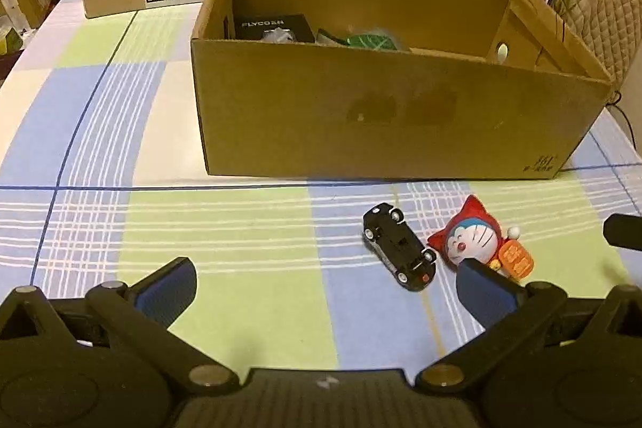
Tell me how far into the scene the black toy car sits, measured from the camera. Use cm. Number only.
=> 27.6
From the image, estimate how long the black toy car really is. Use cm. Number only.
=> 6.8
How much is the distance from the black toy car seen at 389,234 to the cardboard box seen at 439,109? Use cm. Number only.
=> 9.5
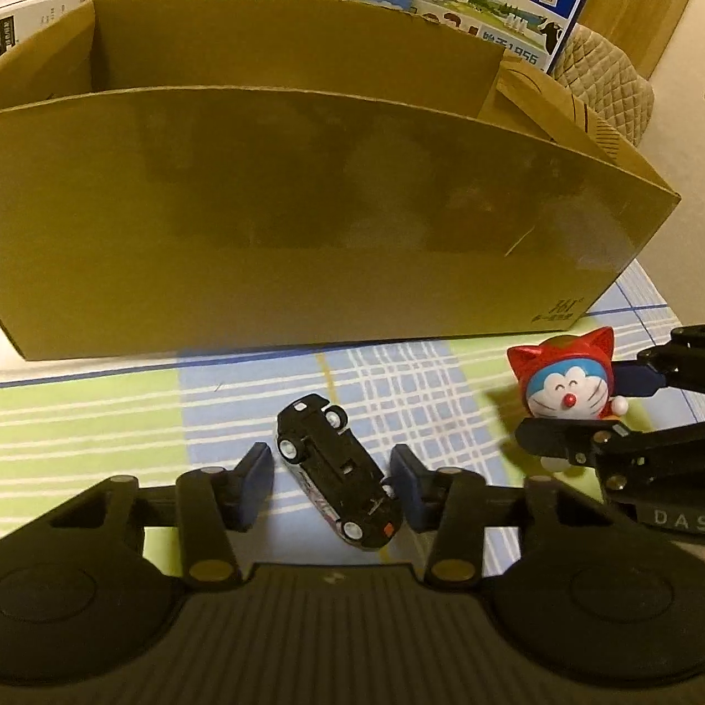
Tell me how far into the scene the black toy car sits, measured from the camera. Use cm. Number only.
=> 14.9
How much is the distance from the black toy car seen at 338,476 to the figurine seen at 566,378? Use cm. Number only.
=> 10.2
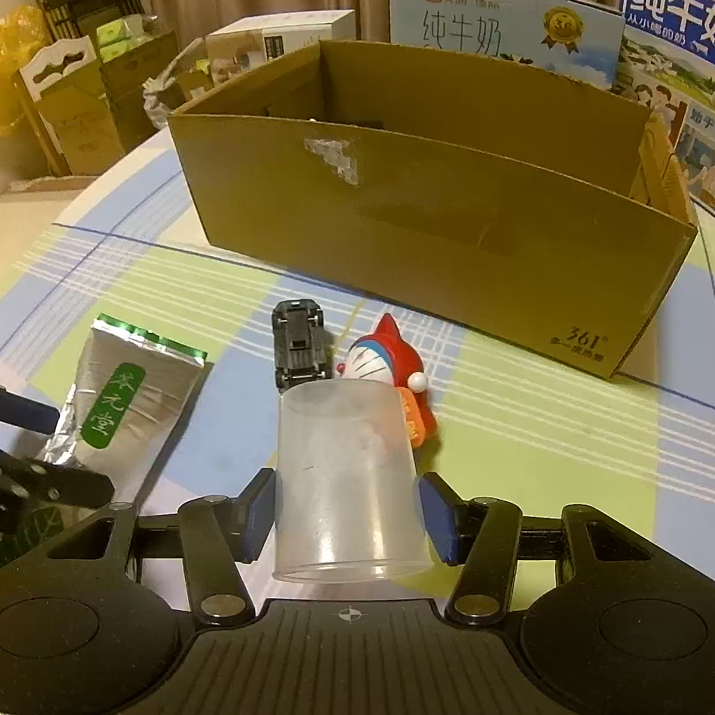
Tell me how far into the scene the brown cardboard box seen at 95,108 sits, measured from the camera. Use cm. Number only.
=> 85.1
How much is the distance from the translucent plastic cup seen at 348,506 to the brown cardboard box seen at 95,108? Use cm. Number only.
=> 125.6
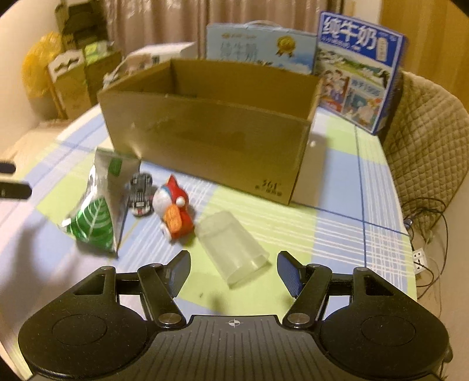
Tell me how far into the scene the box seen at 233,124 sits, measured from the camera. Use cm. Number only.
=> 23.4
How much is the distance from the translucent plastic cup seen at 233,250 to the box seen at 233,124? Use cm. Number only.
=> 13.5
